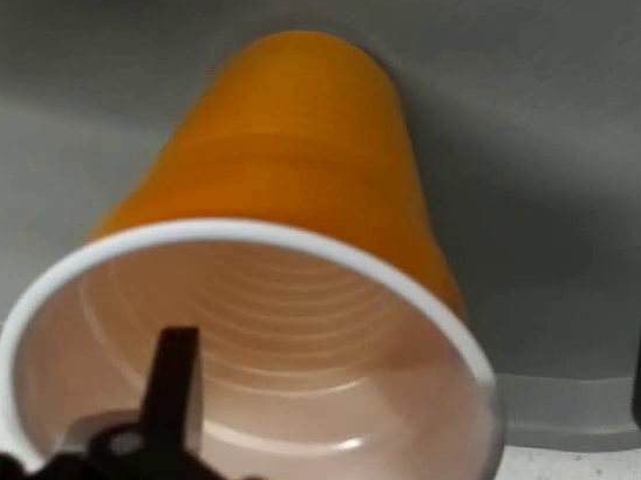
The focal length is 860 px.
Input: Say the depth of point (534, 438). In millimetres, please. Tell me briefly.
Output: About 302 millimeters.
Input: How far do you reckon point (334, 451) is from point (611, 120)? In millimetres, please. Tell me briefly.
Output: Around 128 millimeters, point to point.
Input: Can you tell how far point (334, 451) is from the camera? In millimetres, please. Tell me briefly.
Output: Approximately 183 millimeters.
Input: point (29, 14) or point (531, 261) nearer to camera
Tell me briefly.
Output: Point (29, 14), it seems.
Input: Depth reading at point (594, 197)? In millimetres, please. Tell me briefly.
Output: About 262 millimeters.
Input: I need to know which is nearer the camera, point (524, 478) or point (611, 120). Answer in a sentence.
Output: That's point (611, 120).
